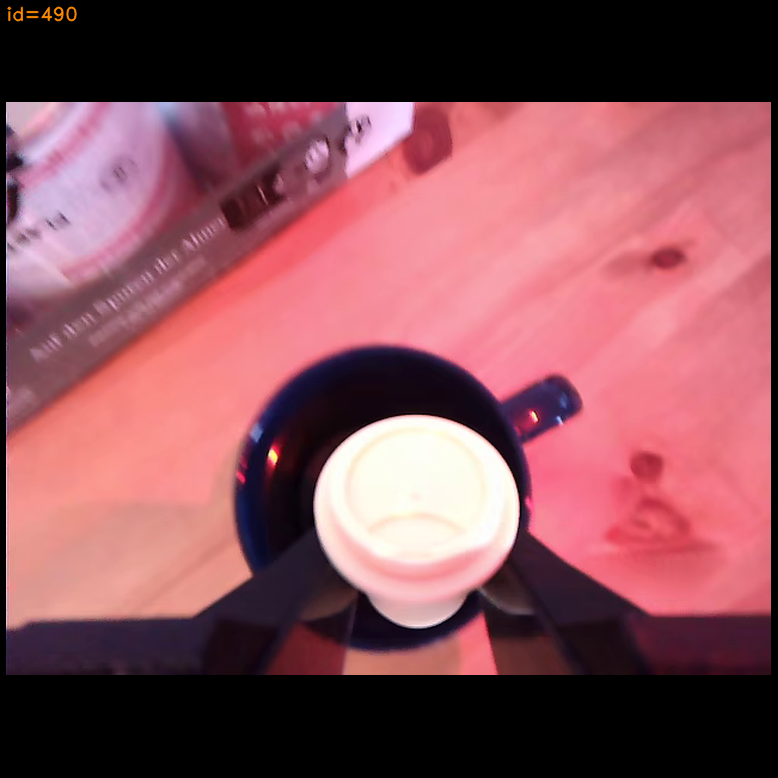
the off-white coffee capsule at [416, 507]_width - 34 millimetres
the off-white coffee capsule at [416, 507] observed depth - 94 millimetres
